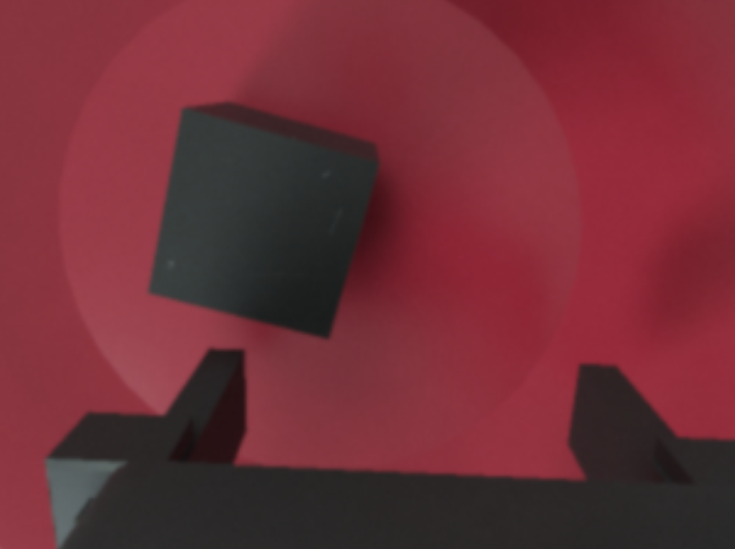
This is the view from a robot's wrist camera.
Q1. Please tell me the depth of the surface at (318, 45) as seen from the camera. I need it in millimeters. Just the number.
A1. 139

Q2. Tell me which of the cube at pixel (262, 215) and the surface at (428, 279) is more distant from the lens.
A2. surface at (428, 279)

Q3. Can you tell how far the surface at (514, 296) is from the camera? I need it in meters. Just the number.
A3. 0.160

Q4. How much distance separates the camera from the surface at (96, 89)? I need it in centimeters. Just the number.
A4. 14.2

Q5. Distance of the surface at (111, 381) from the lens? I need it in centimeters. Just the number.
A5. 16.7

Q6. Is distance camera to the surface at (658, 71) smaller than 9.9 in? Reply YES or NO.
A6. YES

